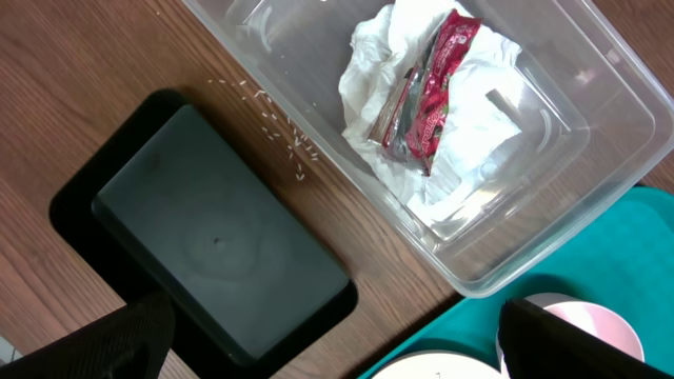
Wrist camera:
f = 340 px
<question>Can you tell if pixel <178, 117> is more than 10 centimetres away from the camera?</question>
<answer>Yes</answer>
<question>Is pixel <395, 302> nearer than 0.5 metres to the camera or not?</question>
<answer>Yes</answer>
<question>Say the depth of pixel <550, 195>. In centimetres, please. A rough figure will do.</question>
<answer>33 centimetres</answer>
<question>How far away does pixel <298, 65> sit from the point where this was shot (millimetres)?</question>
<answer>328 millimetres</answer>
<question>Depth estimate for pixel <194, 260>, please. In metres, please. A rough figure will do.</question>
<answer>0.37 metres</answer>
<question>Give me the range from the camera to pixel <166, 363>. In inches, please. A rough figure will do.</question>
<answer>15 inches</answer>
